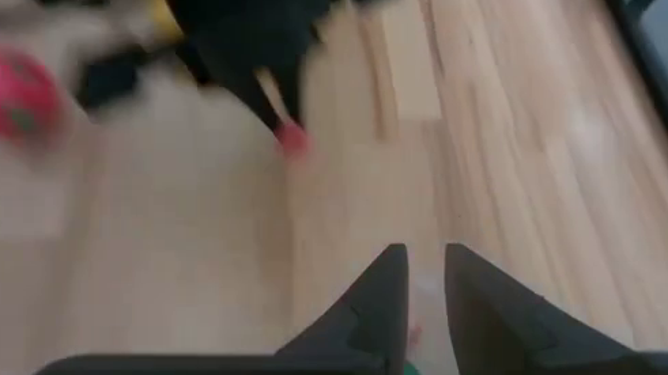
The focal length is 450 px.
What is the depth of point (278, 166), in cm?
33.0
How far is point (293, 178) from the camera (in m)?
0.329
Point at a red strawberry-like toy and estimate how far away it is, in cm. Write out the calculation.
Pixel: (10, 90)
Endpoints: (12, 49), (12, 139)
Span in pixels = 139 - 49 = 90 px
Actual span ~ 5.7 cm
Depth = focal length * actual span / span in pixels = 450 * 5.7 / 90 = 28.5 cm
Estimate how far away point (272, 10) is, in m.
0.187
